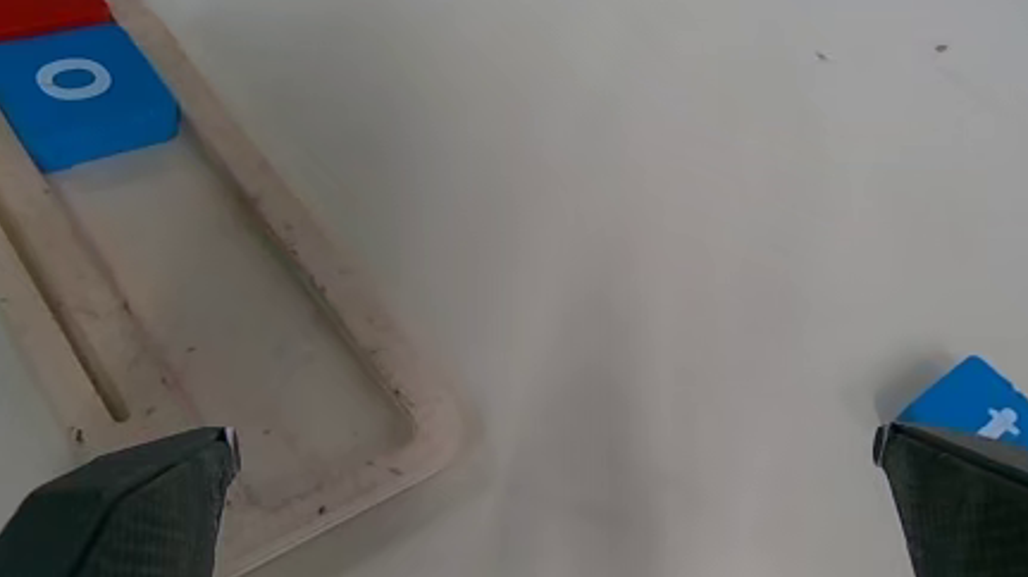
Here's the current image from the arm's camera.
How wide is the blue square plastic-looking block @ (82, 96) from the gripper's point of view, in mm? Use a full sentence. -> To fit around the blue square plastic-looking block @ (82, 96), the fingers should spread 31 mm.
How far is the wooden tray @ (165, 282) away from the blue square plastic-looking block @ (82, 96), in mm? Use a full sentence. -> The Euclidean distance from the wooden tray @ (165, 282) to the blue square plastic-looking block @ (82, 96) measures 45 mm.
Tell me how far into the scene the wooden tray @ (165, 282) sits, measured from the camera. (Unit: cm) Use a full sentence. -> The camera sees the wooden tray @ (165, 282) at a depth of 18.0 cm.
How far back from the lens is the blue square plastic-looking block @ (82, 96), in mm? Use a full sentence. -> The camera sees the blue square plastic-looking block @ (82, 96) at a depth of 190 mm.
